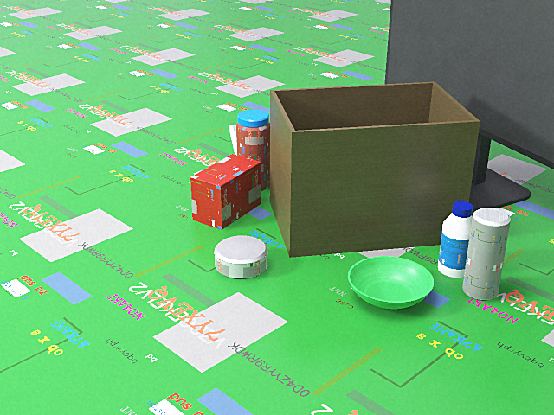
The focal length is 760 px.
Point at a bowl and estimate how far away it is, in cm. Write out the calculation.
Pixel: (390, 281)
Endpoints: (350, 282), (433, 282)
Size in pixels = 433 − 350 = 83 px
True size ≈ 12.3 cm
Depth = focal length × true size ÷ size in pixels = 760 × 12.3 ÷ 83 = 112.6 cm
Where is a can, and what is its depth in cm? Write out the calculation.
Pixel: (241, 257)
Endpoints: (215, 257), (267, 257)
Size in pixels = 267 − 215 = 52 px
True size ≈ 8.2 cm
Depth = focal length × true size ÷ size in pixels = 760 × 8.2 ÷ 52 = 119.8 cm
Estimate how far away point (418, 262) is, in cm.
123.1
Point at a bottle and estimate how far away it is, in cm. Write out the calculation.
Pixel: (455, 240)
Endpoints: (449, 275), (460, 202)
Size in pixels = √((460 − 449)² + (275 − 202)²) = 74 px
True size ≈ 11.9 cm
Depth = focal length × true size ÷ size in pixels = 760 × 11.9 ÷ 74 = 122.2 cm
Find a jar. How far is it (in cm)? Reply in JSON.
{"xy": [254, 140], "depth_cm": 140.0}
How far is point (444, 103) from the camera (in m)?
1.31
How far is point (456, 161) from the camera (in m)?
1.21
